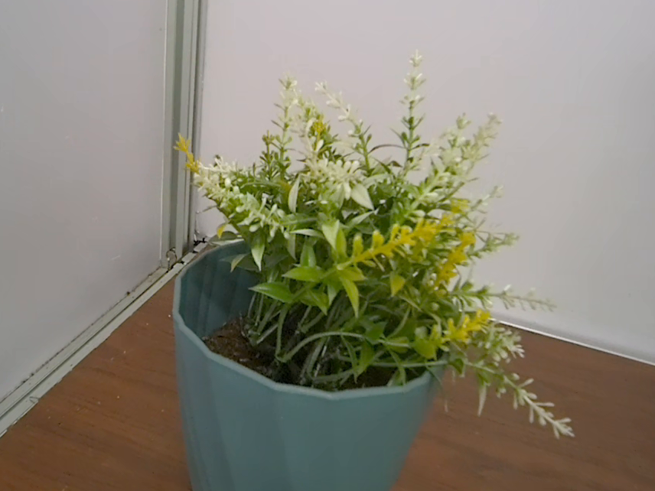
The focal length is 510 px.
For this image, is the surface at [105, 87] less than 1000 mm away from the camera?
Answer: yes
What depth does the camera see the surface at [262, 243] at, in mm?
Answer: 209 mm
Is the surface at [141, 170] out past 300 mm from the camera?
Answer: yes
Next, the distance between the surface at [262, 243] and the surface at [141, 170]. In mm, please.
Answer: 335 mm
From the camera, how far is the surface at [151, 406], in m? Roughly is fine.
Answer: 0.34 m
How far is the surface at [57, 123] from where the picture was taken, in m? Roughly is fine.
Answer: 0.36 m
